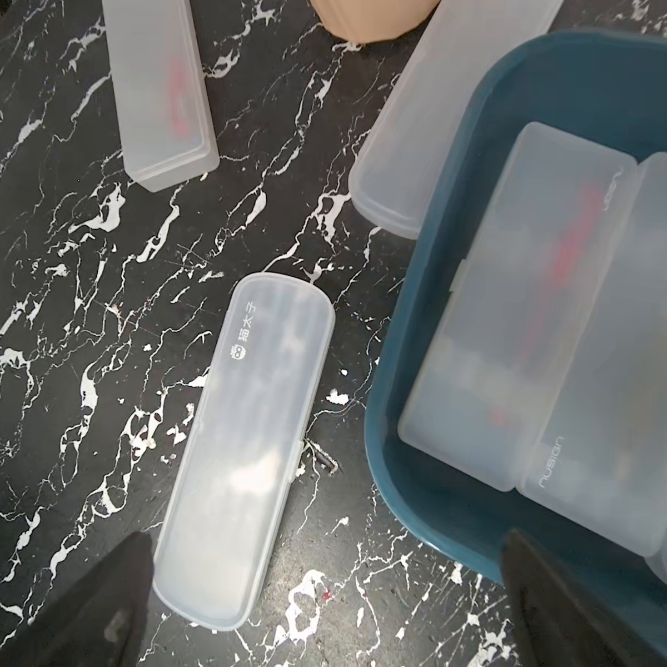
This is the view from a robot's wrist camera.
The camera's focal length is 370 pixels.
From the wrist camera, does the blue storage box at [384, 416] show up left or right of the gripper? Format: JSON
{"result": "right"}

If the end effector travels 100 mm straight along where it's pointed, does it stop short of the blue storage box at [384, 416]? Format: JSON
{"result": false}

